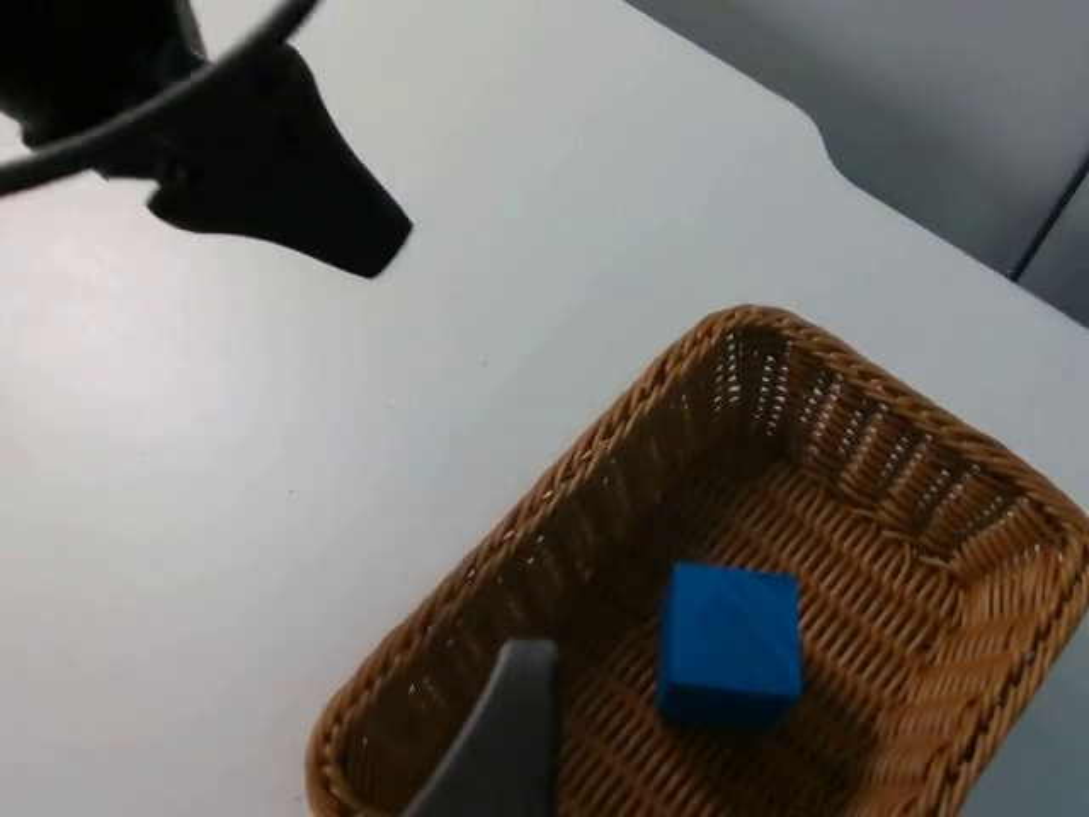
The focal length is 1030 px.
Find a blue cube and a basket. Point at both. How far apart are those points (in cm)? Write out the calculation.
Blue cube: at (727, 639), depth ~ 39.3 cm
Basket: at (761, 450), depth ~ 50.1 cm
Difference in the image plane ~ 7.9 cm
Depth difference = 50.1 - 39.3 = 10.8 cm
Distance = sqrt(difference in the image plane**2 + depth difference**2) = sqrt(7.9**2 + 10.8**2) = 13.4 cm
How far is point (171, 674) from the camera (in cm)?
44.3
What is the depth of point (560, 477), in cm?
42.5
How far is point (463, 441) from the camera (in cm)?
50.6
